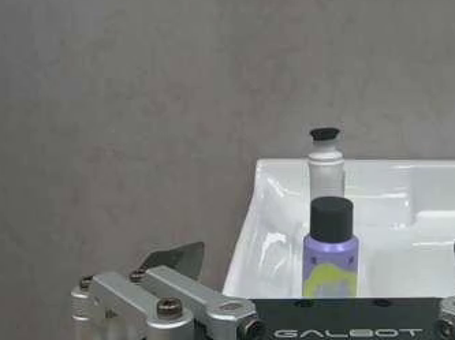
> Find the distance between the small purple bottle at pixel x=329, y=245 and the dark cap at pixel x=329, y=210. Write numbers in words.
Three centimetres
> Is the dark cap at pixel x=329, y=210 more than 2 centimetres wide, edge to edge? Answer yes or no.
Yes
